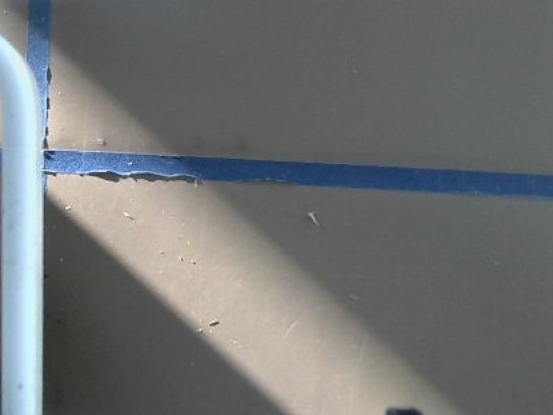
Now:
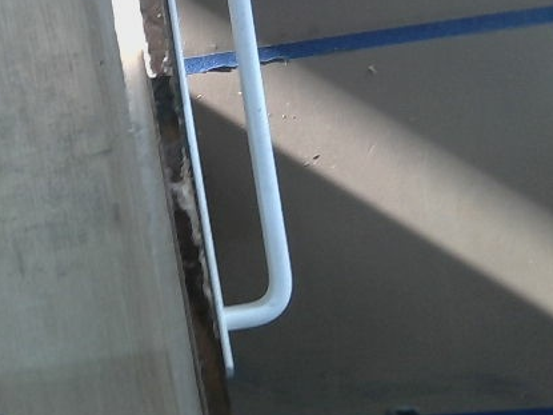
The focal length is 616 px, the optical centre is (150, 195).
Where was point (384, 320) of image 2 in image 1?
out of view
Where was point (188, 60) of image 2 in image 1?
[60, 153]
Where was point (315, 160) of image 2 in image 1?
[211, 328]
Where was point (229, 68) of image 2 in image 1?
[117, 177]
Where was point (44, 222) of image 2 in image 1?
out of view
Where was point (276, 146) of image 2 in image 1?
[162, 297]
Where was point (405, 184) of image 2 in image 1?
[328, 384]
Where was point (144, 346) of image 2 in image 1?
out of view
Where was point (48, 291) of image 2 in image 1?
out of view
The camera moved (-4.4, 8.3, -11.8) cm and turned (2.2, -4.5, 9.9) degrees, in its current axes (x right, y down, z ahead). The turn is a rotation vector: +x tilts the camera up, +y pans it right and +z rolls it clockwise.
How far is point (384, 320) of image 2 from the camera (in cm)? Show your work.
In image 1: out of view, so can't triangulate
Depth ~ 38.2 cm
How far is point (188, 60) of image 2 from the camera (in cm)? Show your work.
In image 1: (60, 153)
Lens distortion: small
Corrected for the turn = (60, 153) rotated by (-2.2, 4.5, -9.9) degrees = (105, 189)
Shift in y = 189 - 60 = 129 px
Pixels from centre = 189 - 195 = -6 px
Depth = (focal length * move down - pixels from centre * move ahead) / shift = (616 * 8.3 - (-6) * (-11.8)) / 129 = (5112.8 - 70.8) / 129 = 5042 / 129 = 39.1 cm
